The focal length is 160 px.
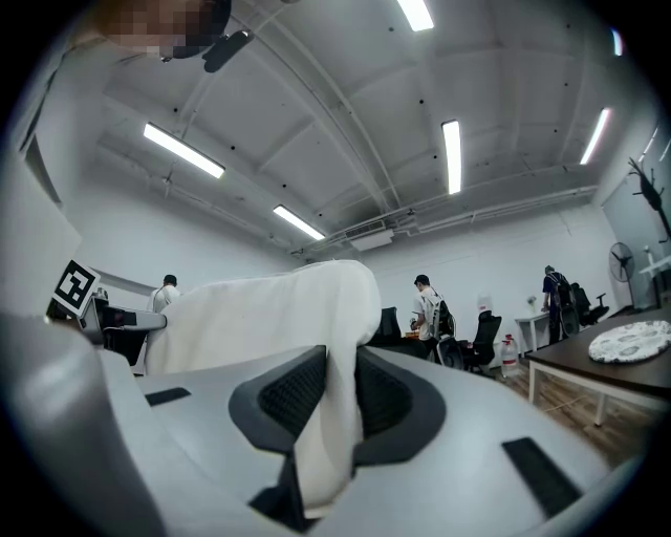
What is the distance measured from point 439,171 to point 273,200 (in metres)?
3.159

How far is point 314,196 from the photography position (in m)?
2.917

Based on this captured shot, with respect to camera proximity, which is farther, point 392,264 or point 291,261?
point 291,261

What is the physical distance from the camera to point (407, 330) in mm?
2918

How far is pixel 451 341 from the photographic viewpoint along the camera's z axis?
4.859 feet

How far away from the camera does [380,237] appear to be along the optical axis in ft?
10.706

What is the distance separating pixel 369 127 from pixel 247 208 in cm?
259.6

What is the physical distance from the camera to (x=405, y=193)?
9.901ft

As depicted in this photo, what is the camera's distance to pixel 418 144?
2.000 m

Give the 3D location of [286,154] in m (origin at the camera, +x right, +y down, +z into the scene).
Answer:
(-0.806, -1.763, 2.057)

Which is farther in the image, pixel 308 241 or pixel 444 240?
pixel 308 241

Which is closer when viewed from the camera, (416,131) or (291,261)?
(416,131)

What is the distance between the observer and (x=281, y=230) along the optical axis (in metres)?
3.566

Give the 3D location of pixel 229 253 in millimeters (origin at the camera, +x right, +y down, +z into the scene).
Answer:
(-2239, -332, 2839)

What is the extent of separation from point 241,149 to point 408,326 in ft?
13.941

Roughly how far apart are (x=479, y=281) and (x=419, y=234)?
5.132ft

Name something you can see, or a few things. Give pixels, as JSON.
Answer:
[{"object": "cloth", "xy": [327, 420]}]

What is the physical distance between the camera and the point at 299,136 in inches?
71.62
